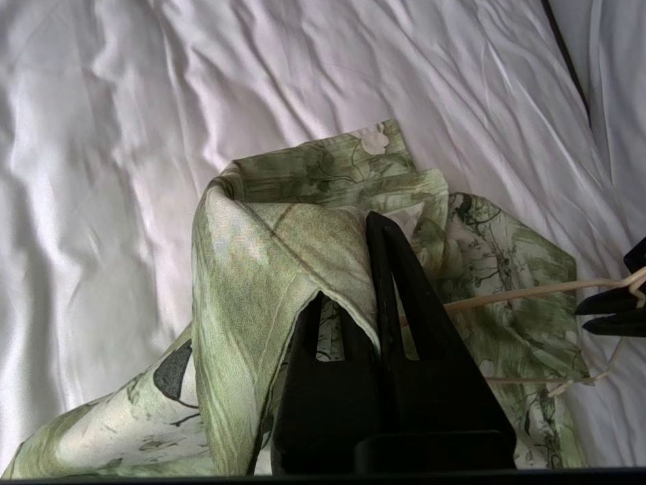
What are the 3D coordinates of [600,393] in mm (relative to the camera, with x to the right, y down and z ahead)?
(292, 158, 462)

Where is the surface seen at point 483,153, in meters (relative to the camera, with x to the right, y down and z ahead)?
(0.172, -0.095, 0.477)

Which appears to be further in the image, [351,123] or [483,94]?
[483,94]

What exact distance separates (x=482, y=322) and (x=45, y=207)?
1.176 feet

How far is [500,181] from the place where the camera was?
1.564ft

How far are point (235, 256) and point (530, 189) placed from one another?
0.465 meters

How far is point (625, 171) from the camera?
104.5 cm

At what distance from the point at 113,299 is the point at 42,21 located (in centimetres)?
19.5

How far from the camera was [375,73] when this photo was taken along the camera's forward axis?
43.4cm

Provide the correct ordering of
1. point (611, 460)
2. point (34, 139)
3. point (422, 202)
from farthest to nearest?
point (611, 460), point (422, 202), point (34, 139)

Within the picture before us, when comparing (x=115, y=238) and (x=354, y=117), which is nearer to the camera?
(x=115, y=238)

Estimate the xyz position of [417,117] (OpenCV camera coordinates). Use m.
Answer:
(0.094, -0.125, 0.444)

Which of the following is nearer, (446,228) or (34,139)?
(34,139)

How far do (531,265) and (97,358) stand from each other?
39.3 cm

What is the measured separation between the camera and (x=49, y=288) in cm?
26.4

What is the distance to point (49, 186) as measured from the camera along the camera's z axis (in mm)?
278

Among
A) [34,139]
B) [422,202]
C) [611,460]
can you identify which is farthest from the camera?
[611,460]

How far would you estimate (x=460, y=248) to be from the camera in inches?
16.23

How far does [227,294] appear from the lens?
4.69 inches

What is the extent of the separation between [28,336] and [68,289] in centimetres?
3.4

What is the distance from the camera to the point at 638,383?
1.632ft

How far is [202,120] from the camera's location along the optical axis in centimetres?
34.0

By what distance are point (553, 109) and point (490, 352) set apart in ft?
1.131
